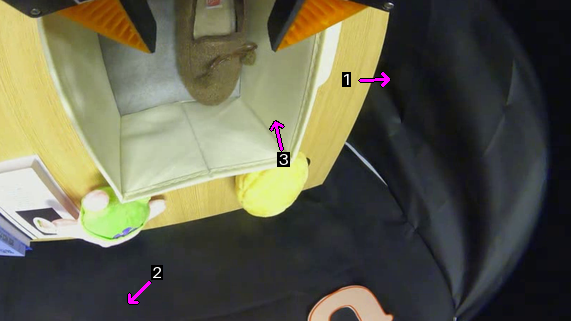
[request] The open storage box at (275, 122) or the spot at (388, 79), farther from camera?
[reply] The spot at (388, 79)
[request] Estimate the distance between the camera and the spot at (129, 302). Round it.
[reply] 41 centimeters
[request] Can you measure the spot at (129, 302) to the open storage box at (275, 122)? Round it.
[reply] 65 centimeters
